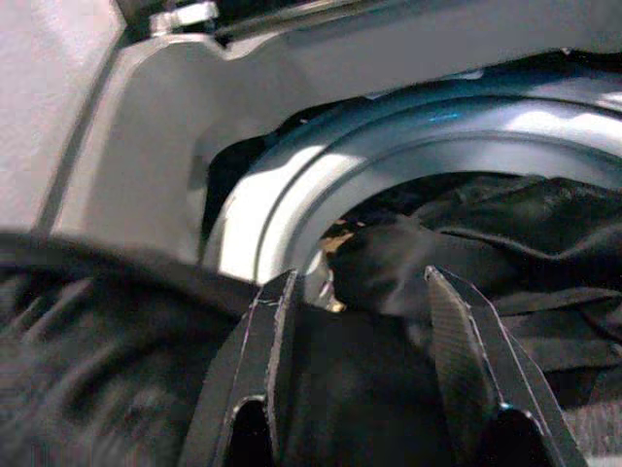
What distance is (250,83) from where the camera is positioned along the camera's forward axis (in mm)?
295

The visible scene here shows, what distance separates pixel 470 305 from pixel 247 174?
304mm

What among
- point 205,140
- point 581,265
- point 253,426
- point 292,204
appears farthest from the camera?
point 292,204

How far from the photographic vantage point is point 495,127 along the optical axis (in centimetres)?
39.8

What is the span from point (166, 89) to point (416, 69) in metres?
0.185

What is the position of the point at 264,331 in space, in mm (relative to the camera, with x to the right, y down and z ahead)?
(-10, 20, 80)

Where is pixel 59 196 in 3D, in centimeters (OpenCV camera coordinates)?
(-12.4, -1.8, 19.2)

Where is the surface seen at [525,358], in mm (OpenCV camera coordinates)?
(39, 23, 72)

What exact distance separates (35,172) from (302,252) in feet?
0.801

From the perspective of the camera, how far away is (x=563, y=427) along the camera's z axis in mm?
62

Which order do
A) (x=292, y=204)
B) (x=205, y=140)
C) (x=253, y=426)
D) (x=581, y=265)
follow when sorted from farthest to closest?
(x=292, y=204)
(x=205, y=140)
(x=581, y=265)
(x=253, y=426)

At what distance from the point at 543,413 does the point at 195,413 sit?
5.7cm

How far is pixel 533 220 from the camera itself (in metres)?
0.267

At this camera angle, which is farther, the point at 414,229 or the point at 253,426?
the point at 414,229

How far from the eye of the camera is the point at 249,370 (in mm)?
71

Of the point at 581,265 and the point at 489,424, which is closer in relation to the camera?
the point at 489,424

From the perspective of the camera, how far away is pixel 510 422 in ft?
0.213

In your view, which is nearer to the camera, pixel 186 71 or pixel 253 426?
pixel 253 426

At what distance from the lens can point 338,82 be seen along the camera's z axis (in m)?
0.312

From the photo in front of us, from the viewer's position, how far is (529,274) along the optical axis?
0.254m

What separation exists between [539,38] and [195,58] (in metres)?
0.250

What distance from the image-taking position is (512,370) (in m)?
0.070

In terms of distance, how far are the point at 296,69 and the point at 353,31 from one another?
0.049 metres
